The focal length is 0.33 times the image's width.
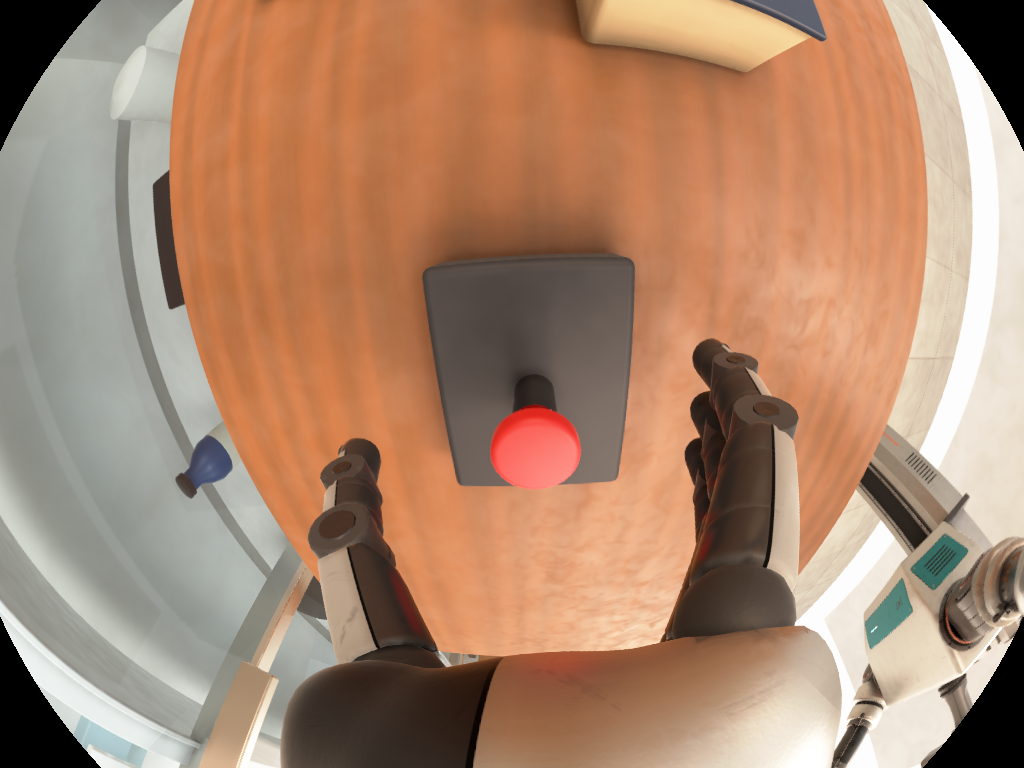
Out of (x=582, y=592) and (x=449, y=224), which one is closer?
(x=449, y=224)

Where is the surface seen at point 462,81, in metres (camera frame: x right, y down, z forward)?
(-0.035, -0.212, 0.169)

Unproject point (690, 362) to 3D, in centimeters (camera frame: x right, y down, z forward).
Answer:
(14.7, -1.8, 25.2)

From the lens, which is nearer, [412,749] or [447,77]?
[412,749]

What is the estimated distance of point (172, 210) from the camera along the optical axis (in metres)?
0.20

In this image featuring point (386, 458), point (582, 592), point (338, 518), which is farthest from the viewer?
point (582, 592)

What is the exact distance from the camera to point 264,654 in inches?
12.79

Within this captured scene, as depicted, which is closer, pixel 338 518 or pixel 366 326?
pixel 338 518

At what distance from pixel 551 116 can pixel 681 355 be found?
206mm

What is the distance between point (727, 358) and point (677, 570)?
0.42 metres

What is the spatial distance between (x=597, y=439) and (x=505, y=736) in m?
0.23

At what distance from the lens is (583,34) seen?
14.1 cm

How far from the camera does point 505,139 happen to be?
0.19m

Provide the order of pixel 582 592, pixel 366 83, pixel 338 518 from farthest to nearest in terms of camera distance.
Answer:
pixel 582 592 > pixel 366 83 > pixel 338 518

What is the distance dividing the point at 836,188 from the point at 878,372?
0.23 metres

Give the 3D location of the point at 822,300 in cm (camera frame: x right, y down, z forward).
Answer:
(29.1, -7.8, 21.6)

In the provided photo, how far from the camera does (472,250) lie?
0.23 m

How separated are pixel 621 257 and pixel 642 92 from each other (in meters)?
0.14

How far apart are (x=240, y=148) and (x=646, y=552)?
612 millimetres

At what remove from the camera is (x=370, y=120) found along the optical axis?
0.18 m

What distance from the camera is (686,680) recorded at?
0.02m

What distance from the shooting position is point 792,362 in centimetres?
24.5

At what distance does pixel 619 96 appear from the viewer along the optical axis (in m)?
0.17
